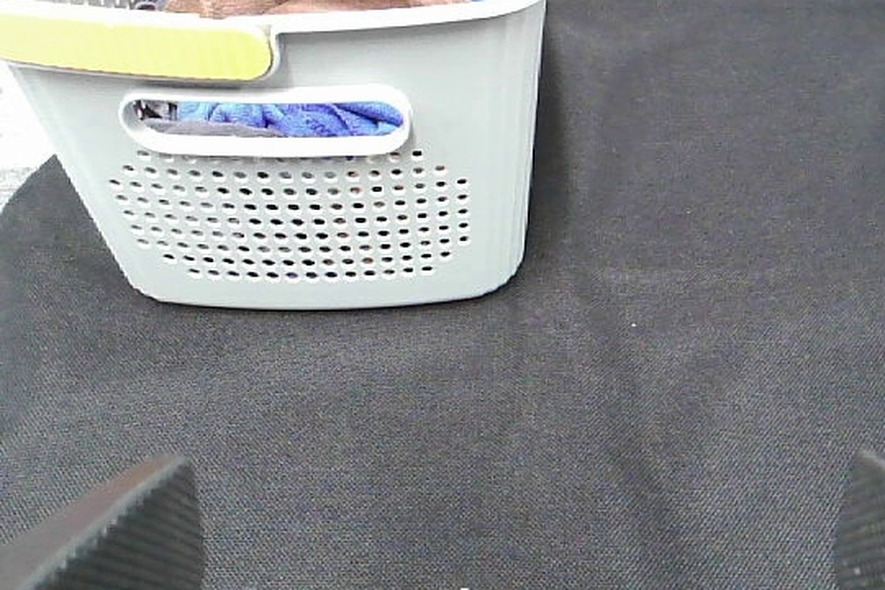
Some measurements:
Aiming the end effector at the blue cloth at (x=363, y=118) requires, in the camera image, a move up.
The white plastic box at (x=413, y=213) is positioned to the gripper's left.
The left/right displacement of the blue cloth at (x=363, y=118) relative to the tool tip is 75 mm to the left.
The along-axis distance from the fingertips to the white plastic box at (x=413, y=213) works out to 296 mm.
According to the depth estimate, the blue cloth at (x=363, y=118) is 407 mm from the camera.
